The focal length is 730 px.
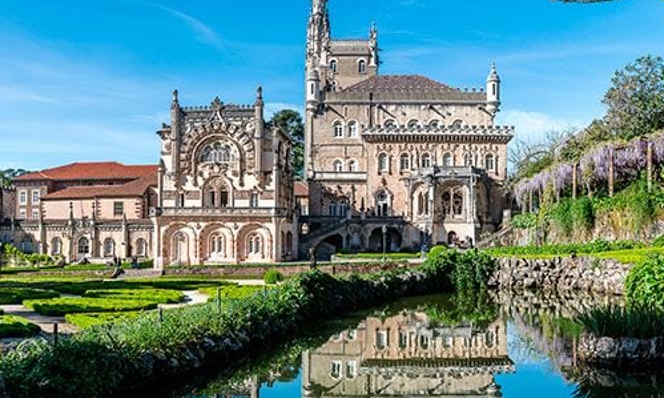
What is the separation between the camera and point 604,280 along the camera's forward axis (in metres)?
26.4

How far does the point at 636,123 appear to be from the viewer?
46961 millimetres

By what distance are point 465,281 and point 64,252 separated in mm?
34879

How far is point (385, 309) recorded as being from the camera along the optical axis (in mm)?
24767

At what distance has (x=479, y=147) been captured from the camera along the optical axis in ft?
188

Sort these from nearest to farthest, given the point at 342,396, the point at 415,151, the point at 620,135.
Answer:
the point at 342,396 < the point at 620,135 < the point at 415,151

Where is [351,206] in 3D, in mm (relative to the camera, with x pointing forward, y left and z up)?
(57827, -1606, -645)

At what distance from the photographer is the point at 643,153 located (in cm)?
3472

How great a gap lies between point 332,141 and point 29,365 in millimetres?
51248

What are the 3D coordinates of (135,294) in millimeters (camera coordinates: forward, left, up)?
(24757, 6569, -3216)

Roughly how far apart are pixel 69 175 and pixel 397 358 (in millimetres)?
50374

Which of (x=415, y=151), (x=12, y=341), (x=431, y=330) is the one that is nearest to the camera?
(x=12, y=341)

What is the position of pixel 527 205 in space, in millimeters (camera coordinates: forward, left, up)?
(49397, -13387, -455)

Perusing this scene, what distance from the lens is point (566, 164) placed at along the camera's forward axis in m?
40.1

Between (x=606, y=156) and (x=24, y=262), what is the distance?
40.1m

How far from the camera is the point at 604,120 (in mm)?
48837

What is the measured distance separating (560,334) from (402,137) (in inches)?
1607

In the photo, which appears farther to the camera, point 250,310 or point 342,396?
point 250,310

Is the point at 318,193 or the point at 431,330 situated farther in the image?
the point at 318,193

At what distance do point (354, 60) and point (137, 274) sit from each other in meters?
36.1

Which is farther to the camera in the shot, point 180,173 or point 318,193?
point 318,193

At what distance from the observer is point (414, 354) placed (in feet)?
50.7

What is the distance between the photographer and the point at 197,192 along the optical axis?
48.2 m
